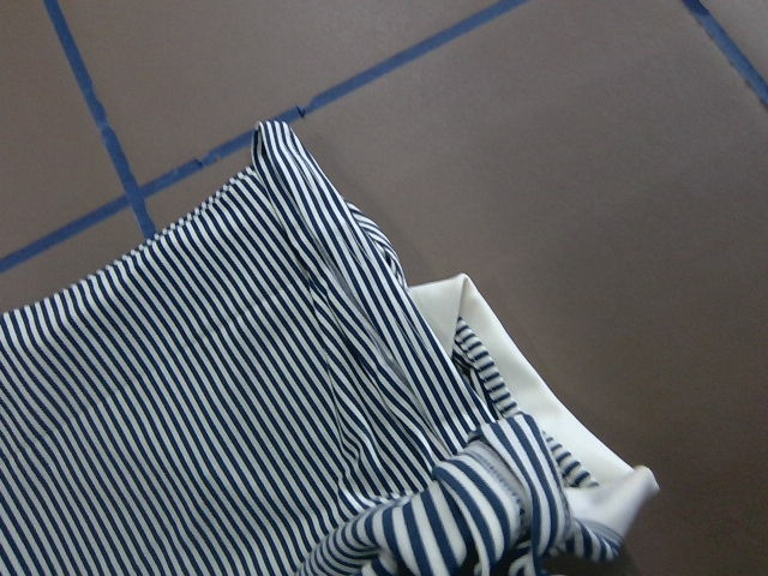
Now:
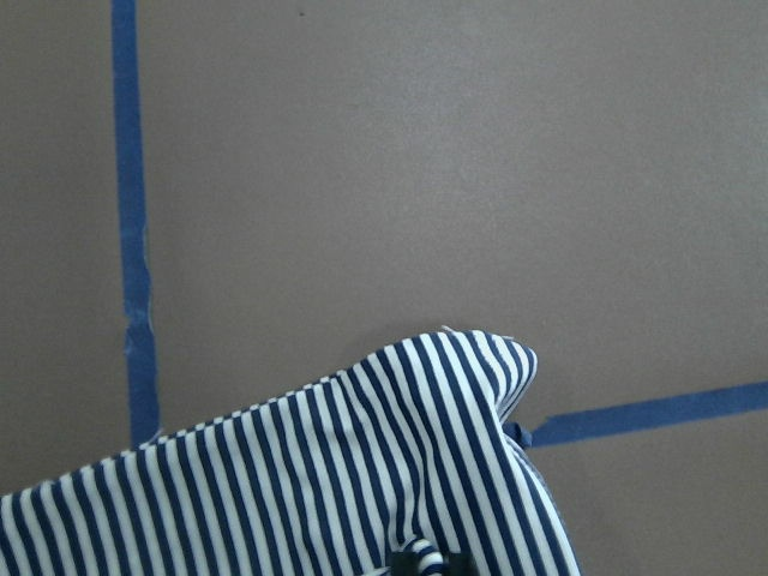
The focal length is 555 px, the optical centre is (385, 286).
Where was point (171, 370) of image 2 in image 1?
[127, 144]
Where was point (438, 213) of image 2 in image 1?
[236, 27]
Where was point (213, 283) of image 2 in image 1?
[134, 100]
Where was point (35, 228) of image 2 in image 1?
[43, 108]
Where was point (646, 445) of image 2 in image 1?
[368, 95]
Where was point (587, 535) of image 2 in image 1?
[346, 143]
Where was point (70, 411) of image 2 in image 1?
[88, 176]
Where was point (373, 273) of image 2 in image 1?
[211, 67]
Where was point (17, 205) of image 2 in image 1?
[31, 101]
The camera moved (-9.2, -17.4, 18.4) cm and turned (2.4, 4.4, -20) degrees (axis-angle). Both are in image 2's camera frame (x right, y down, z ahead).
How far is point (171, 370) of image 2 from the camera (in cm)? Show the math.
Match in image 1: (127, 144)
Lens distortion: small
With the camera's turn undone = (127, 144) rotated by (-2.4, -4.4, 20) degrees = (141, 75)
Disparity in y = 75 - 370 = -295 px
Pixels from centre = 75 - 286 = -211 px
Depth = (focal length * move down - pixels from centre * move ahead) / disparity = (555 * (-17.4) - (-211) * 18.4) / (-295) = (-9657 - (-3882.4)) / (-295) = -5774.6 / (-295) = 19.6 cm
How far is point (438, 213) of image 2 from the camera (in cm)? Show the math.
Match in image 1: (236, 27)
Lens distortion: small
With the camera's turn undone = (236, 27) rotated by (-2.4, -4.4, 20) degrees = (288, 8)
Disparity in y = 8 - 213 = -205 px
Pixels from centre = 8 - 286 = -278 px
Depth = (focal length * move down - pixels from centre * move ahead) / disparity = (555 * (-17.4) - (-278) * 18.4) / (-205) = (-9657 - (-5115.2)) / (-205) = -4541.8 / (-205) = 22.2 cm
